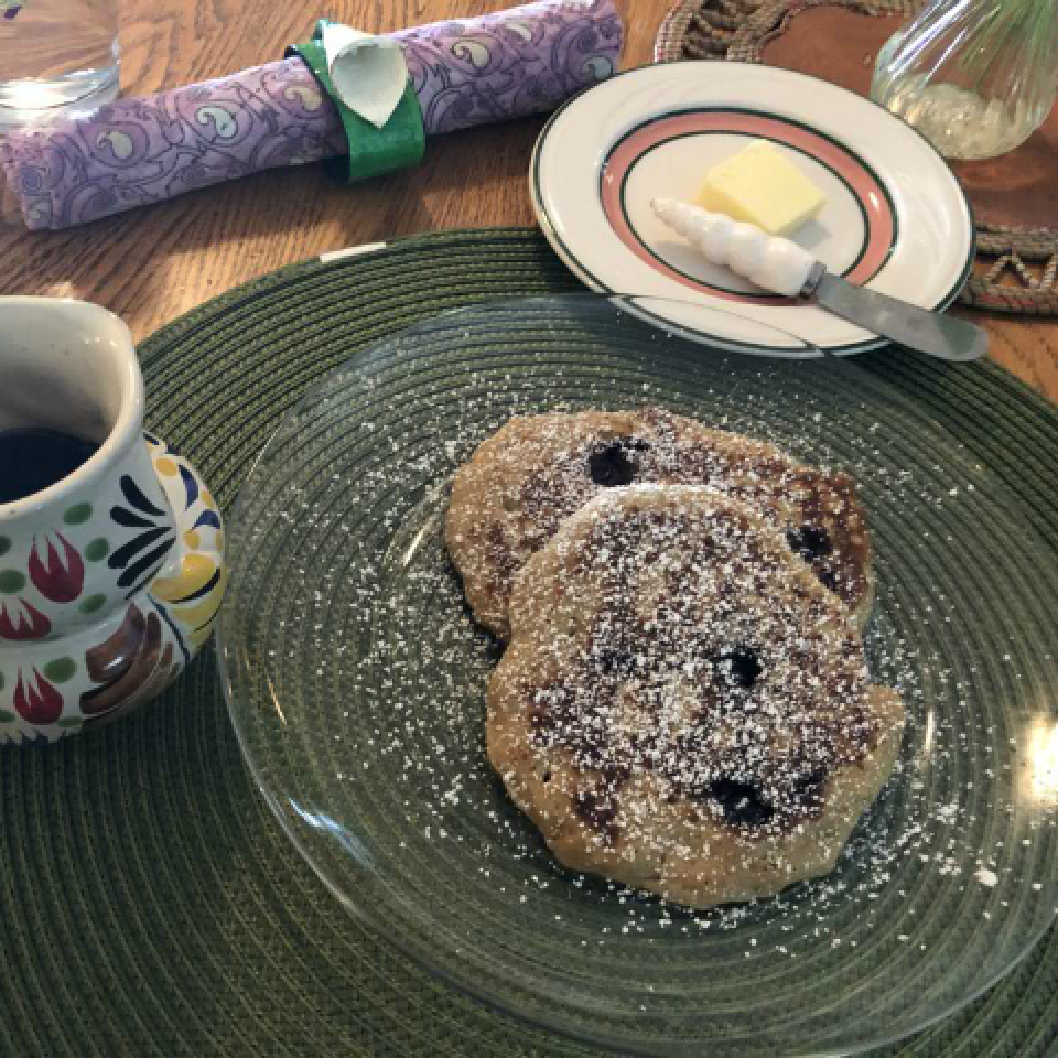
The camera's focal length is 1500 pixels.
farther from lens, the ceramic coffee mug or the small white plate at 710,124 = The small white plate
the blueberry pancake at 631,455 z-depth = 45.6 centimeters
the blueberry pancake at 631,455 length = 12.2 centimeters
